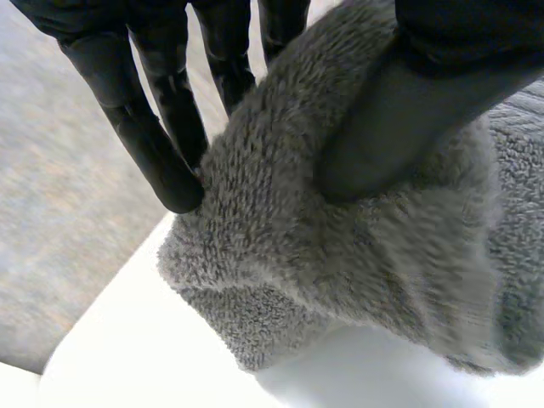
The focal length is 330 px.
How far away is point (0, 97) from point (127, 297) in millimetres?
341

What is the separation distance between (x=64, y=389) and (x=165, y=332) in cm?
21.6

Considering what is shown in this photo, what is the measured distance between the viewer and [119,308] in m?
0.517

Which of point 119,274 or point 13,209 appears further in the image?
point 119,274

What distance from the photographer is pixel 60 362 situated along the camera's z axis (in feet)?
1.748

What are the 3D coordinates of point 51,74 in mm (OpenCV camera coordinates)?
(-330, -198, 493)

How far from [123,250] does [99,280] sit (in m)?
0.066

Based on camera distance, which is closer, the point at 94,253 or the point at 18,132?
the point at 18,132

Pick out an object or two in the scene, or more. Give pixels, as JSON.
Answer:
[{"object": "towel", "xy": [340, 264]}]

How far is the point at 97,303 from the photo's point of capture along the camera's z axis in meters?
0.581

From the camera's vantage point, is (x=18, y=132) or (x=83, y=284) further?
(x=83, y=284)

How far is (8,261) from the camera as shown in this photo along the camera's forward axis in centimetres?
51.5

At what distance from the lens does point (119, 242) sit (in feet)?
1.958

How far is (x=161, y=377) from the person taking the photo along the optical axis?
0.352 metres

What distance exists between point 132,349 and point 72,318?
236mm

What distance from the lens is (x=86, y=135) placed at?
533 millimetres

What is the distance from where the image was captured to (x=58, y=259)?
0.550 meters

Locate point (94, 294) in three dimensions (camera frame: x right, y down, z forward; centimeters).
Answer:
(-31.9, 15.7, 59.3)
